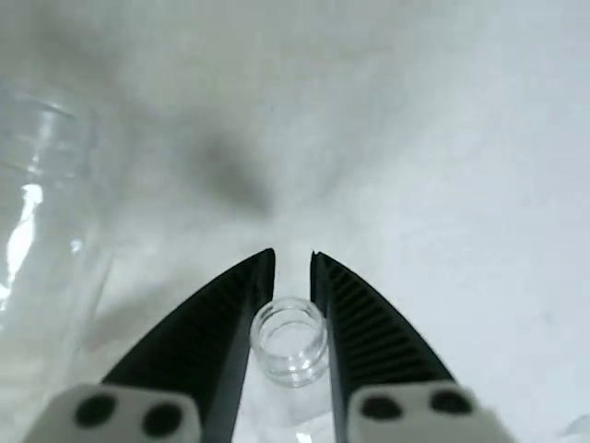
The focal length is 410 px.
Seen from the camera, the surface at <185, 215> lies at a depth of 123 mm.
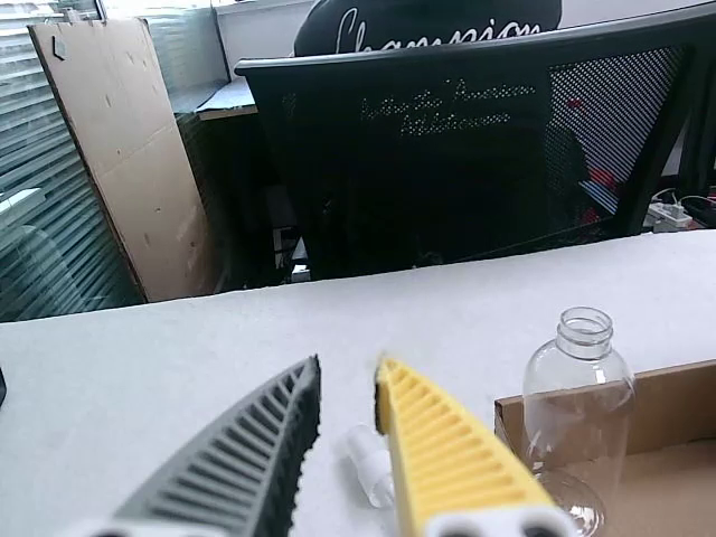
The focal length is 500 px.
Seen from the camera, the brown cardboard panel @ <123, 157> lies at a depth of 1115 mm.
